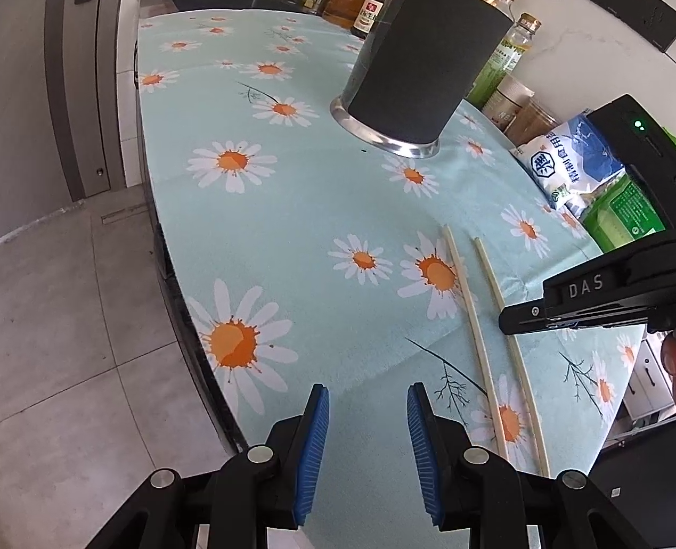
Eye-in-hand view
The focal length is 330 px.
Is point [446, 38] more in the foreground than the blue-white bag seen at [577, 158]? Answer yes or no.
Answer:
yes
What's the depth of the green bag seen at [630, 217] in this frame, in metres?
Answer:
0.309 m
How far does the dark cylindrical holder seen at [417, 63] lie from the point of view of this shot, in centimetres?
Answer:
22.1 cm
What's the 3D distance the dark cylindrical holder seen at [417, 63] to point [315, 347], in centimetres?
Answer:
22.9 cm
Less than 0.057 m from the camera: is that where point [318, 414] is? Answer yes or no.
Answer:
no
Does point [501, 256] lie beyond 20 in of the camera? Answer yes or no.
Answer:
no
